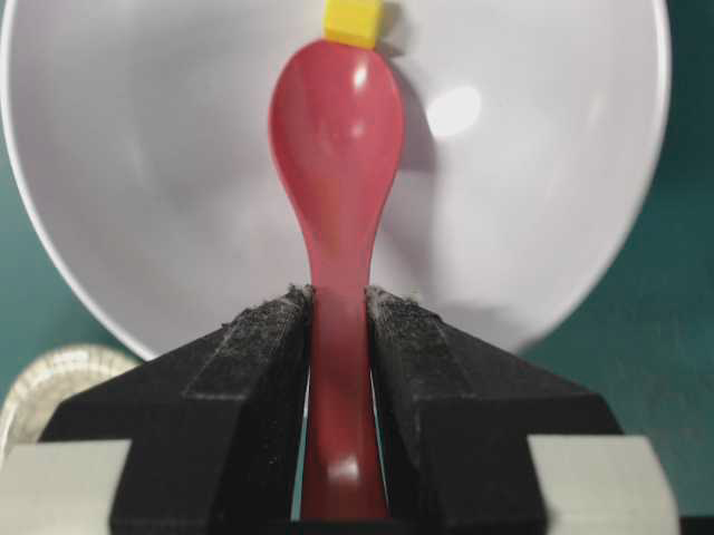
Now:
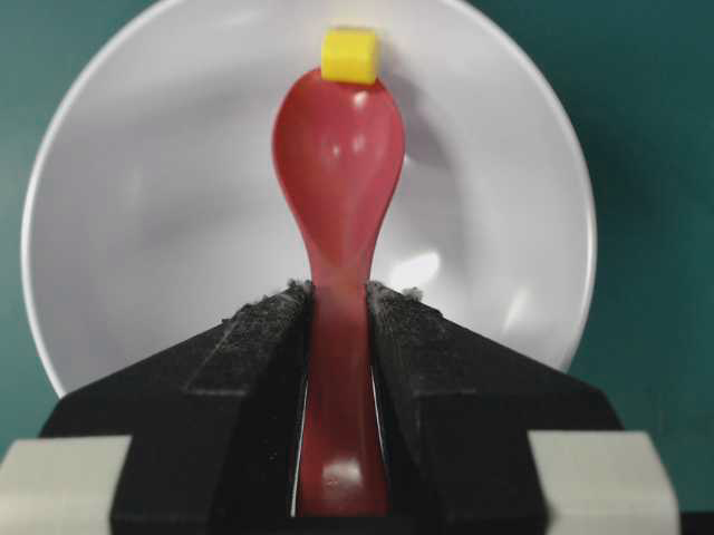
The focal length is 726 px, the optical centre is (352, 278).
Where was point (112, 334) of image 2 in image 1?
[105, 187]
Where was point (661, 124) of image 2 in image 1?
out of view
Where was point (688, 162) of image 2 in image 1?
out of view
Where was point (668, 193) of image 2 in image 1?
out of view
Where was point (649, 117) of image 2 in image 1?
out of view
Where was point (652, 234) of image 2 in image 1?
out of view
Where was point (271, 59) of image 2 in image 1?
out of view
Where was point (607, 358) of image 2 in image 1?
[662, 226]
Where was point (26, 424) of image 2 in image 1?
[28, 286]
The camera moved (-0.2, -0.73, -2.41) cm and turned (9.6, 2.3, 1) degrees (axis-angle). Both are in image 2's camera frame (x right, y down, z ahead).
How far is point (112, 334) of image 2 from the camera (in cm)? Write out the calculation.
Match in image 1: (105, 187)
Lens distortion: small
With the camera's turn undone = (105, 187) rotated by (-9.6, -2.3, -1) degrees = (73, 313)
Disparity in x = 73 − 112 = -39 px
Pixels from centre = 73 − 352 = -279 px
Depth = (focal length × move right − pixels from centre × move ahead) ÷ disparity = (726 × (-0.2) − (-279) × (-2.41)) ÷ (-39) = (-145.2 − 672.39) ÷ (-39) = -817.59 ÷ (-39) = 21.0 cm
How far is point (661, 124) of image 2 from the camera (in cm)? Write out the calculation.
Match in image 1: out of view, so can't triangulate
Depth ≈ 25.2 cm
